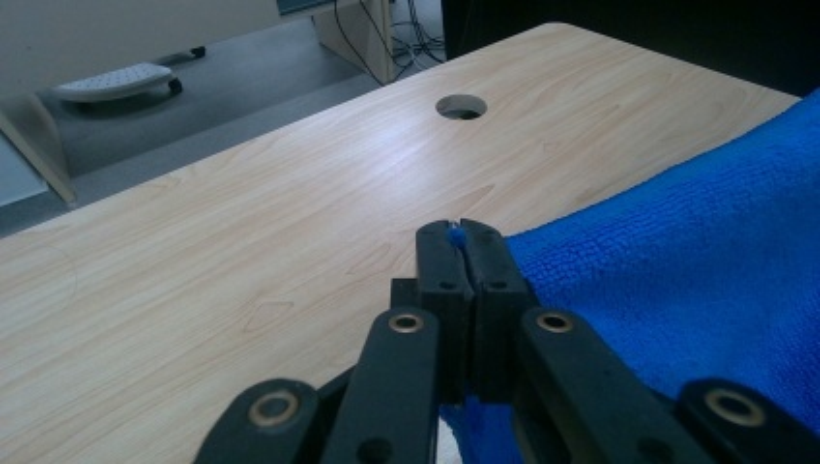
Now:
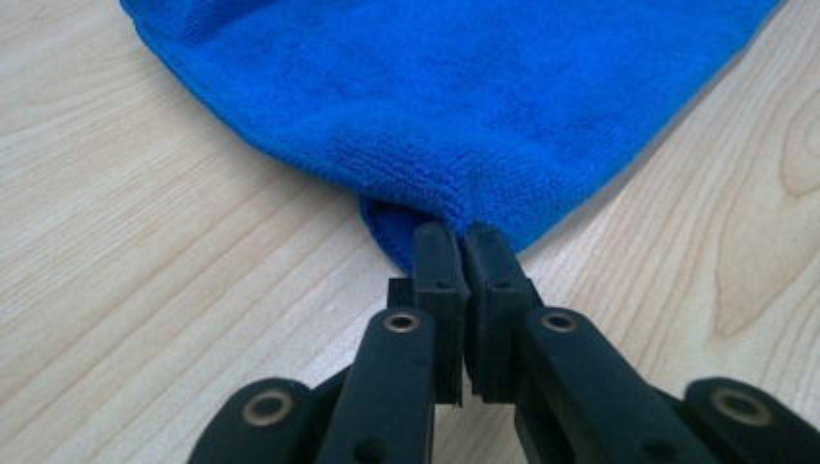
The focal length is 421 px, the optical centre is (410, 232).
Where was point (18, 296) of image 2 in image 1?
out of view
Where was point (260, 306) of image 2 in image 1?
out of view
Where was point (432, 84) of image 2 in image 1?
out of view
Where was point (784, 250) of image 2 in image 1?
out of view
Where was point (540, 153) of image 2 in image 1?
out of view
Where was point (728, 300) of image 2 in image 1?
out of view
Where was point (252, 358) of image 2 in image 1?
out of view
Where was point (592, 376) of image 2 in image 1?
on the gripper
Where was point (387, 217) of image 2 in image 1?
out of view
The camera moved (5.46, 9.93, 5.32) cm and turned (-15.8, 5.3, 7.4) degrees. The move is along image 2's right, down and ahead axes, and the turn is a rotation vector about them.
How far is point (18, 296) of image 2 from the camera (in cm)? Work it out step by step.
Match in image 1: out of view, so can't triangulate
Depth ≈ 12.5 cm
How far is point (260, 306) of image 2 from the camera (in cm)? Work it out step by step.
Match in image 1: out of view, so can't triangulate
Depth ≈ 12.1 cm
